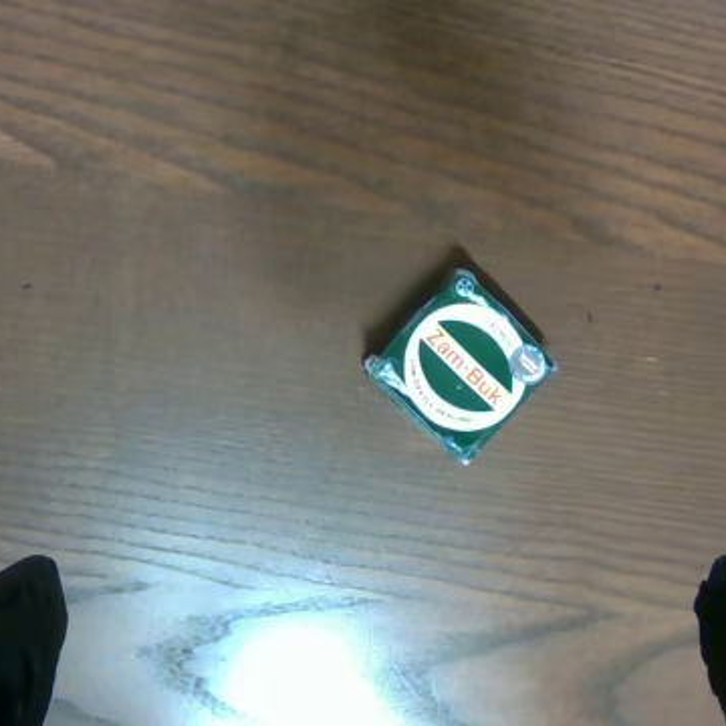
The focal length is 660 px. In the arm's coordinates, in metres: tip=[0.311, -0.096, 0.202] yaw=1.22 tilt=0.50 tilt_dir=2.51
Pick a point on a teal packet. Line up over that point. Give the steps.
Teal packet: at (464, 364)
Spot straight below the gripper: (309, 446)
Gap right in the image ~ 0.067 m
Gap up in the image ~ 0.038 m
Image right, in the arm's axes = (cos(yaw), sin(yaw)) = (cos(1.22), sin(1.22)) = (0.344, 0.939)
Image up, in the arm's axes = (-sin(yaw), cos(yaw)) = (-0.939, 0.344)
Move = gap right * image right + gap up * image up = 0.067 * (0.344, 0.939) + 0.038 * (-0.939, 0.344) = (-0.013, 0.076) m
New position = tip + move = (0.311, -0.096) + (-0.013, 0.076) = (0.298, -0.020) m
Distance to move = sqrt((-0.013)**2 + 0.076**2) = 0.077 m
Lined up before moving (within 0.02 m)? 0.077 >= 0.02, so no
